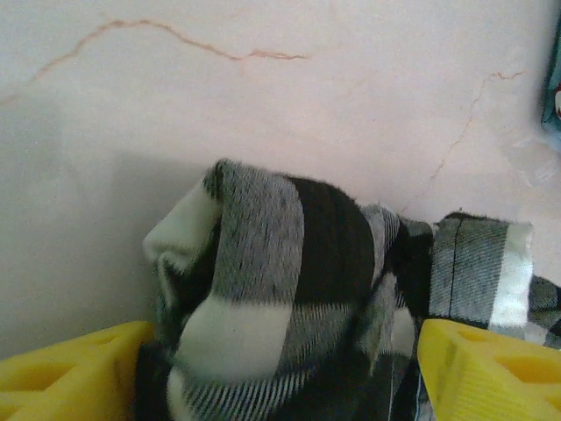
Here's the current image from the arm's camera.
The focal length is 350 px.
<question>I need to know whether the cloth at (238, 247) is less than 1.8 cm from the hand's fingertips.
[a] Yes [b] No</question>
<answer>b</answer>
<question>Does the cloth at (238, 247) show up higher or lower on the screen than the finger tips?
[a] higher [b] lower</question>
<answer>a</answer>
